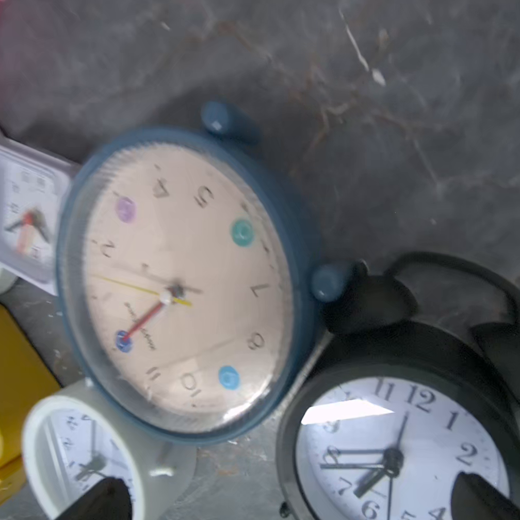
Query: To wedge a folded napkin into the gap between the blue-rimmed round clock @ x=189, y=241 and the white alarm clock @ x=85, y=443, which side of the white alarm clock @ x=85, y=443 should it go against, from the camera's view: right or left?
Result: right
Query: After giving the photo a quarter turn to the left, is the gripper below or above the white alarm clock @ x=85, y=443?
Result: above
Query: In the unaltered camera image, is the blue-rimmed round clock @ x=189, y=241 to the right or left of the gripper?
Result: left
